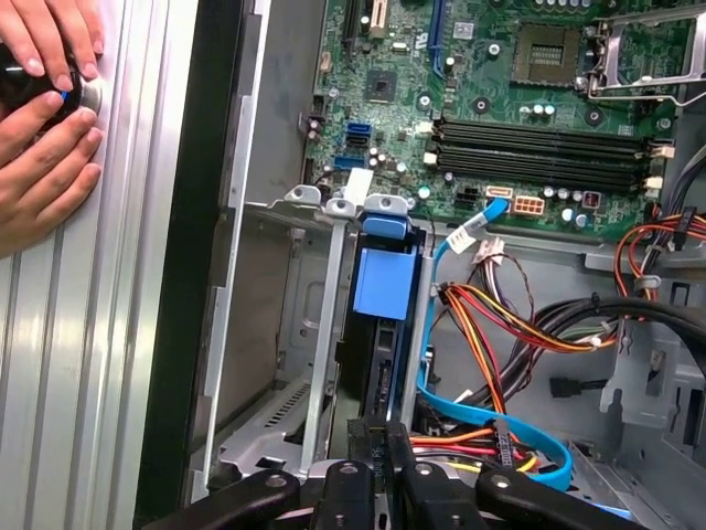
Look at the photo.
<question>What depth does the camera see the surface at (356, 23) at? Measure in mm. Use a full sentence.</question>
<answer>In this image, the depth of the surface at (356, 23) is roughly 310 mm.</answer>
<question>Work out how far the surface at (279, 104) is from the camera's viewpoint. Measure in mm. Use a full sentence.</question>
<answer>The distance from the camera to the surface at (279, 104) is 266 mm.</answer>
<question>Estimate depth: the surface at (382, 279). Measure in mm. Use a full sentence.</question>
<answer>In camera coordinates, the surface at (382, 279) has a depth of 173 mm.</answer>
